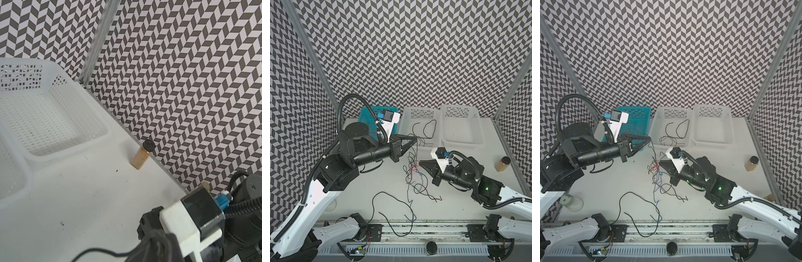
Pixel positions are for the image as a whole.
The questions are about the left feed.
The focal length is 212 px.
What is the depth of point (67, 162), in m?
0.633
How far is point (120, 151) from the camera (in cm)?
77.1
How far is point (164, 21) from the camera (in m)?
0.728
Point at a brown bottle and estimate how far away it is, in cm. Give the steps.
Location: (140, 157)
Edges: (135, 167), (152, 140)
Size in the image = √((152 - 135)² + (167 - 140)²) = 32 px
Actual size ≈ 11.2 cm
Distance = focal length × actual size / size in the image = 212 × 11.2 / 32 = 74.2 cm
